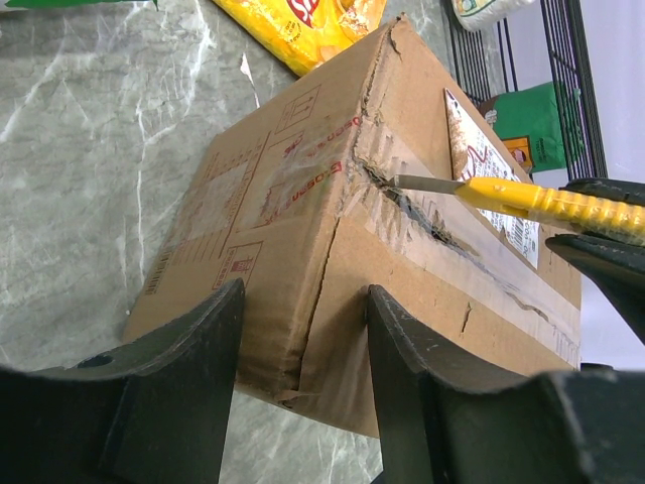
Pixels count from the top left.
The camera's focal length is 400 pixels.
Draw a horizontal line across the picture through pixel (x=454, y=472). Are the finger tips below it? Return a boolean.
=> false
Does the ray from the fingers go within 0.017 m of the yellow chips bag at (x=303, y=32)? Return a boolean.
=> false
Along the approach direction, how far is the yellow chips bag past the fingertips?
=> approx. 0.298 m
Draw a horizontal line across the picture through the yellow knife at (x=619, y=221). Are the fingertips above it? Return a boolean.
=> false
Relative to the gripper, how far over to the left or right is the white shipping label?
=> 0.082 m to the right
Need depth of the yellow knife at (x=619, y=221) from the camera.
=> approx. 0.118 m
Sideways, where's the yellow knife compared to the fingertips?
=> 0.096 m to the right
